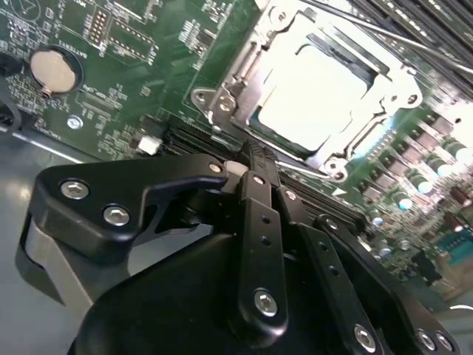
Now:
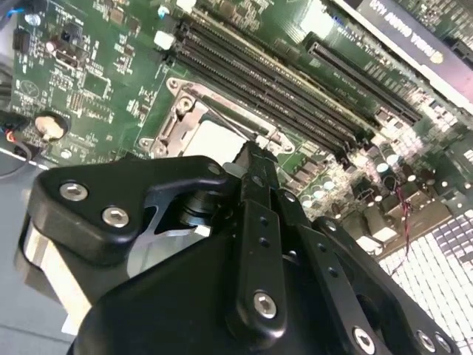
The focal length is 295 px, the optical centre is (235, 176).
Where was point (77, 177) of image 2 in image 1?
on the gripper
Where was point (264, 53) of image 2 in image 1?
out of view
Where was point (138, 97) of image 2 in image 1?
[200, 16]
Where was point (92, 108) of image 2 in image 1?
[125, 38]
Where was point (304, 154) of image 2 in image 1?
[430, 109]
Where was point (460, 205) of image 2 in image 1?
out of view
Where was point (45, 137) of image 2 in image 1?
[45, 90]
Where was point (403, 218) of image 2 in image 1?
out of view
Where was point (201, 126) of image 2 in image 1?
[298, 56]
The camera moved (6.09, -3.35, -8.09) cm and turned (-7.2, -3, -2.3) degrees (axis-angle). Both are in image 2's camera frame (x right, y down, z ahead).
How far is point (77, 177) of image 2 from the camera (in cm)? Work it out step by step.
In image 1: it moves with the camera, so can't triangulate
Depth ≈ 7.5 cm
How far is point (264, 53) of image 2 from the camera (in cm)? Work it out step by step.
In image 1: out of view, so can't triangulate
Depth ≈ 17.4 cm
